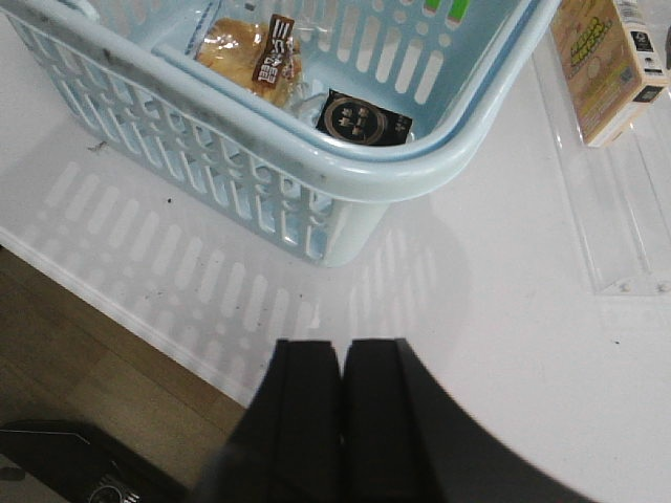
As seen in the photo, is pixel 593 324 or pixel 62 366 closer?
pixel 593 324

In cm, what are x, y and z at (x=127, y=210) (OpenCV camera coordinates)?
(-15.5, -2.2, 39.3)

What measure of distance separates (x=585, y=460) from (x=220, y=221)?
308 millimetres

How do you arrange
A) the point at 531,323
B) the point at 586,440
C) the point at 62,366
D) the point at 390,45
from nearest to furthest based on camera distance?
the point at 586,440, the point at 531,323, the point at 390,45, the point at 62,366

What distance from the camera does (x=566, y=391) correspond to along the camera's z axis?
0.373m

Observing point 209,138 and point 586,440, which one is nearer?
point 209,138

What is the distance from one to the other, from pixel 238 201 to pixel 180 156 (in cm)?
4.8

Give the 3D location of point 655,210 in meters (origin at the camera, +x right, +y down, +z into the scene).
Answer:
(0.281, -0.025, 0.452)

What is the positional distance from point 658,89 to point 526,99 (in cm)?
11.4

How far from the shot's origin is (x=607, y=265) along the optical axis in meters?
0.422

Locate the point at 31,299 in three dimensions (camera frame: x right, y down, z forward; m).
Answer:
(-0.659, 0.132, 1.144)

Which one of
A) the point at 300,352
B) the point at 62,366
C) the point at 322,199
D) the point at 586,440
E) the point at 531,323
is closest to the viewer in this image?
the point at 300,352

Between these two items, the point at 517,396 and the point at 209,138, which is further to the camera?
the point at 517,396

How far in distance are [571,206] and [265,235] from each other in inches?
10.31

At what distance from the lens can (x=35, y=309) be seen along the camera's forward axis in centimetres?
113.5

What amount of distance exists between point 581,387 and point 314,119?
0.293 metres

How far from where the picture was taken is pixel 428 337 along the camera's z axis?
1.242ft

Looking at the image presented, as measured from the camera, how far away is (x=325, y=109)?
41.4cm

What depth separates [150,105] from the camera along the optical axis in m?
0.305

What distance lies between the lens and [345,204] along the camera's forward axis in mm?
268

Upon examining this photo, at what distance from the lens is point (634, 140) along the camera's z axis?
18.99 inches

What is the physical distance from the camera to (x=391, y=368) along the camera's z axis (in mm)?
103

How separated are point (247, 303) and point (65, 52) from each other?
192 millimetres
